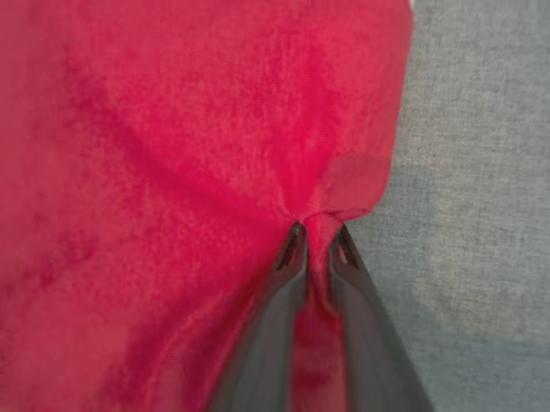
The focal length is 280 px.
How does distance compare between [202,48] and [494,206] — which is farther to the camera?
[202,48]

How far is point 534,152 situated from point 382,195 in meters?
0.053

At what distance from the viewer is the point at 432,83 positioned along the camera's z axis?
0.306 feet

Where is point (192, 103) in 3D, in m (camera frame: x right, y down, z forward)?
(-0.031, -0.039, 0.111)

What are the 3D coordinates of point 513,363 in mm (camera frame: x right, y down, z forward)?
(85, 57, 90)

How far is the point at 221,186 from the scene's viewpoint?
0.112 meters

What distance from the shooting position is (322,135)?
3.88 inches

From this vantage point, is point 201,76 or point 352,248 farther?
point 201,76

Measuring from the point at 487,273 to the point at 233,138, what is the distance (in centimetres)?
10.4

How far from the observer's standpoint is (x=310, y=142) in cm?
10.1

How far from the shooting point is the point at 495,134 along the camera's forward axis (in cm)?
8.8

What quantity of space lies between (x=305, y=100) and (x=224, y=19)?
4.4 cm

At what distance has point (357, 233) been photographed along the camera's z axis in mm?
102

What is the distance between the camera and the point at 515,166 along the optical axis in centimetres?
8.7

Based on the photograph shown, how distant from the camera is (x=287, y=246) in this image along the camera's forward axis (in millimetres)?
92

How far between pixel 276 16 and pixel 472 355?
0.142m

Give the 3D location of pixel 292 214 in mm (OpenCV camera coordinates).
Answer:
(7, 3, 104)

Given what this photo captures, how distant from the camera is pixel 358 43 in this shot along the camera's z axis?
9.4cm

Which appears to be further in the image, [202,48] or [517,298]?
[202,48]

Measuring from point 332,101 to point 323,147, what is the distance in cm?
1.6

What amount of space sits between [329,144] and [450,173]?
4.4cm
